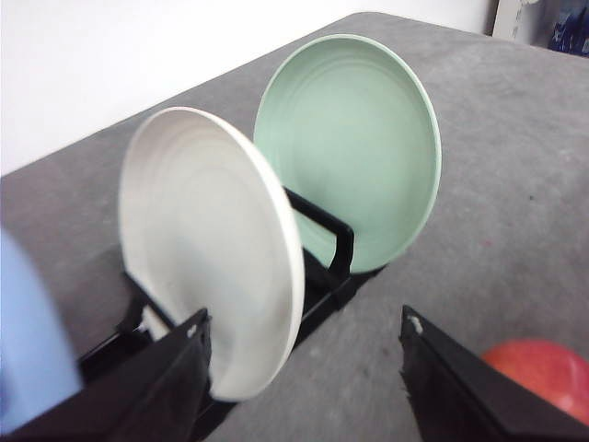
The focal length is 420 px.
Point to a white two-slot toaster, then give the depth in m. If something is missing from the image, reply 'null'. null
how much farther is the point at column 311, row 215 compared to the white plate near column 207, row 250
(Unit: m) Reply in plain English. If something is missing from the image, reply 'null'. Taking the white plate near column 207, row 250 as the reference, the point at column 311, row 215 is farther away by 0.049 metres.
